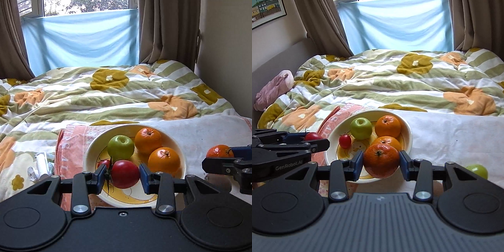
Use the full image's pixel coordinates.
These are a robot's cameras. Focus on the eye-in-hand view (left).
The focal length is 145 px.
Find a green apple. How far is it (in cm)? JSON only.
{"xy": [120, 147], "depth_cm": 26.8}
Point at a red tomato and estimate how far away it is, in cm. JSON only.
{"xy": [125, 174], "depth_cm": 13.5}
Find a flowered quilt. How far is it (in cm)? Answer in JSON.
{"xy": [86, 97], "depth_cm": 79.0}
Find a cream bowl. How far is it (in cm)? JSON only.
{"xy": [90, 151], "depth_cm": 28.4}
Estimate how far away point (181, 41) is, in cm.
111.8
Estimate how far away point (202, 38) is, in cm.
104.8
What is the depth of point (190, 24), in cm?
99.6
